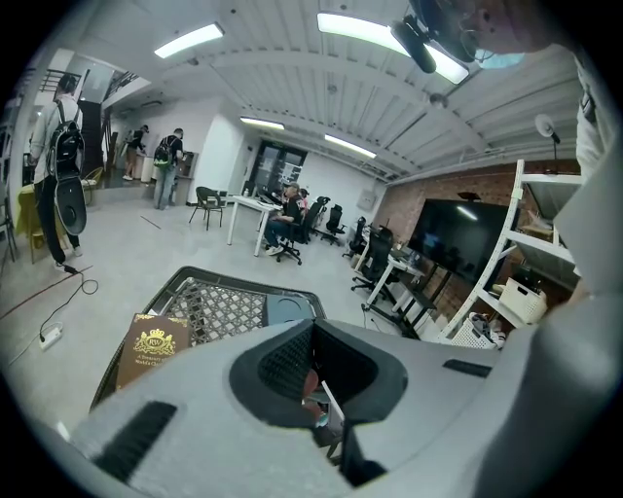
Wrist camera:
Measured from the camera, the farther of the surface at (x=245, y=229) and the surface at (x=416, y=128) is the surface at (x=245, y=229).
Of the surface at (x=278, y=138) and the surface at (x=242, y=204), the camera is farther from the surface at (x=242, y=204).
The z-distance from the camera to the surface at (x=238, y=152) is 12.2 feet.
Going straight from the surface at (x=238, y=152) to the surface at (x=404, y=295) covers 17.8 feet.
